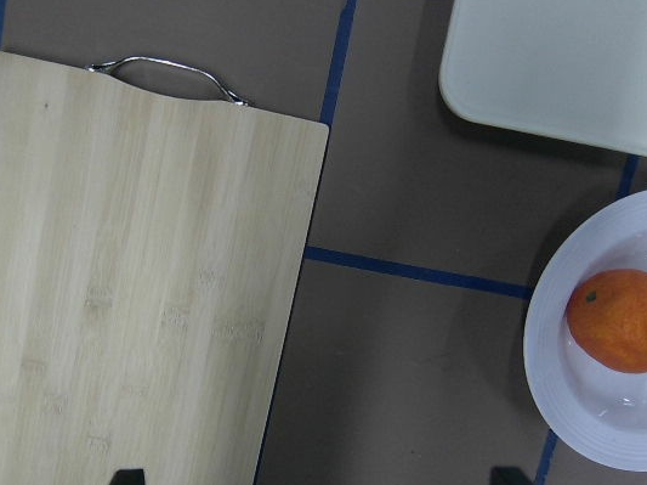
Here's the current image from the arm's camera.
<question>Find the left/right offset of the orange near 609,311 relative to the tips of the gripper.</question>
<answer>right 22.7cm</answer>
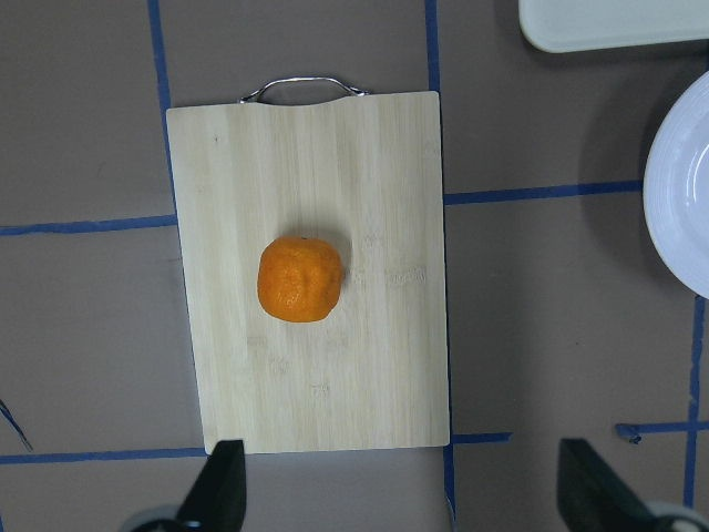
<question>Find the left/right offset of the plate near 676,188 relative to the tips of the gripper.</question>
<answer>right 26.1cm</answer>
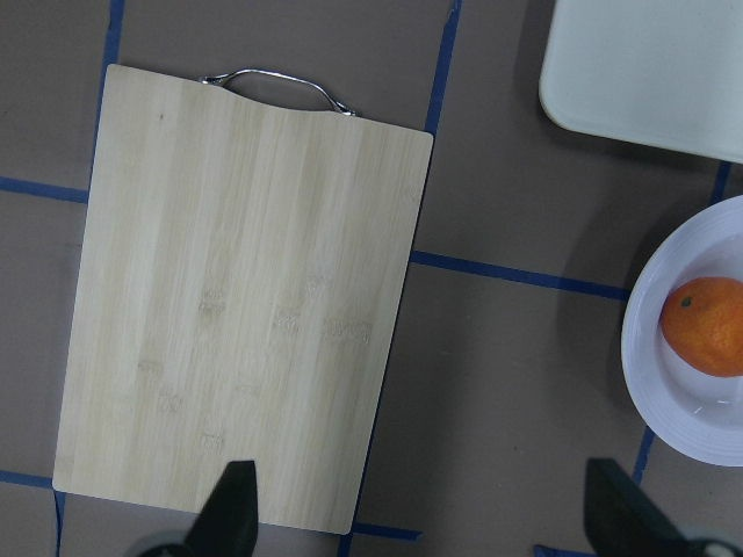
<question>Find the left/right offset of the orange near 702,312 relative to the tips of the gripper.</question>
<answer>right 22.8cm</answer>
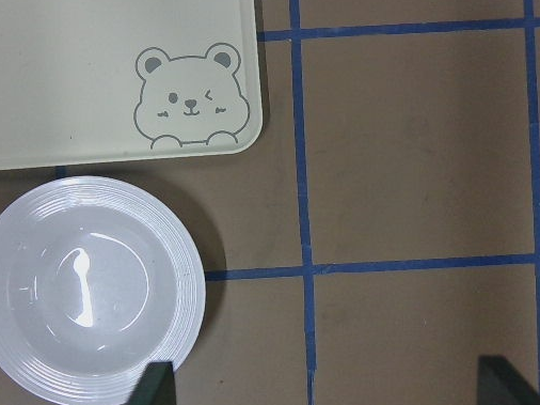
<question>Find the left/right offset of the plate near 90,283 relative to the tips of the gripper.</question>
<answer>left 21.1cm</answer>
